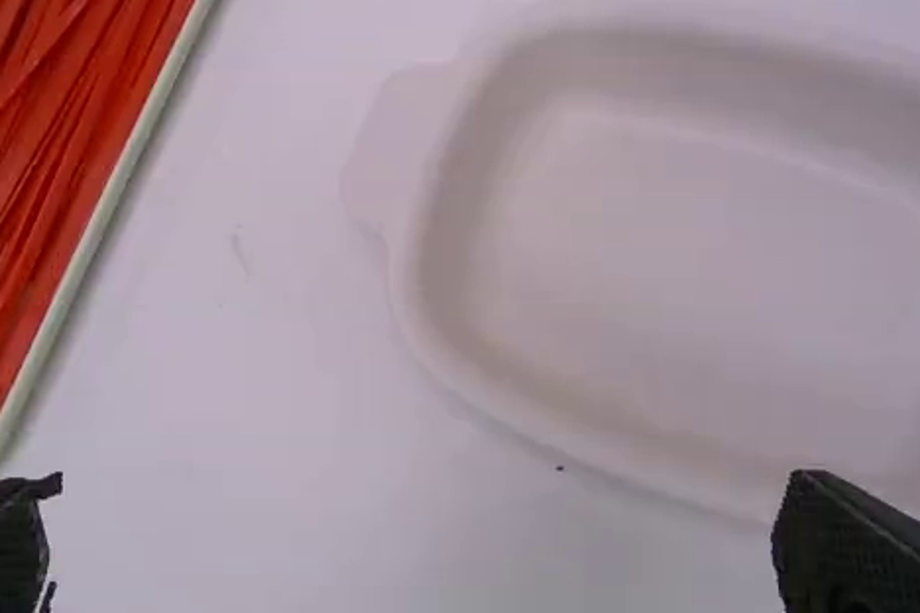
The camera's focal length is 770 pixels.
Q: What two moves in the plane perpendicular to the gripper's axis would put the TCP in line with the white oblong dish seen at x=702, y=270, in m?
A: right by 0.096 meters; down by 0.050 meters
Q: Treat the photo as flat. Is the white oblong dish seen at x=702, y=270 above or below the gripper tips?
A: above
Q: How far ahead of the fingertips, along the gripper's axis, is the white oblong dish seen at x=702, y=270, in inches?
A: ~6.2 inches
